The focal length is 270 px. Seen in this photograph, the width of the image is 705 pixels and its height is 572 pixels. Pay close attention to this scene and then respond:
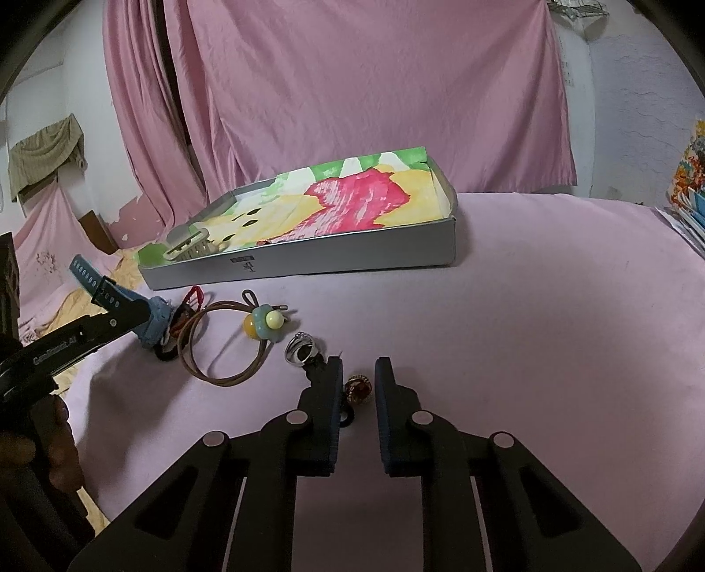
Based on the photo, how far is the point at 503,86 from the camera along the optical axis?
0.637 meters

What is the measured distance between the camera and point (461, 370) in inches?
4.92

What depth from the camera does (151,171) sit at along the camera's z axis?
3.914ft

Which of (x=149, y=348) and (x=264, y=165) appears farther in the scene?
(x=264, y=165)

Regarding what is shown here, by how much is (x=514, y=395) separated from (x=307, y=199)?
344mm

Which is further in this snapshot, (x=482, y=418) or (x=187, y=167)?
(x=187, y=167)

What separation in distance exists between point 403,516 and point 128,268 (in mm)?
2021

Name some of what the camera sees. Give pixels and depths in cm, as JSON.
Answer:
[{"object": "pink cloth", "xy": [551, 308], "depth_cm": 13.8}]

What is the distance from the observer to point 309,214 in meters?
0.317

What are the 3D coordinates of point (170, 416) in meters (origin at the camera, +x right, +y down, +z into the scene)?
(-0.116, 0.076, 0.129)

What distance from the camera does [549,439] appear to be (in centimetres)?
8.4

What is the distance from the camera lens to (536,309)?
14.1 cm

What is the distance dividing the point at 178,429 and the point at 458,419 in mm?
154

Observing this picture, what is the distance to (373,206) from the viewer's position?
296 millimetres

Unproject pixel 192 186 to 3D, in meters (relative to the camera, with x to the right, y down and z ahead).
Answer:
(-0.891, -0.609, 1.209)

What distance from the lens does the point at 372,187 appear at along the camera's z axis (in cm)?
33.6

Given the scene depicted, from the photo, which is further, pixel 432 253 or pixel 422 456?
pixel 432 253

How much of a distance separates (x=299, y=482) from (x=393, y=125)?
1017 mm
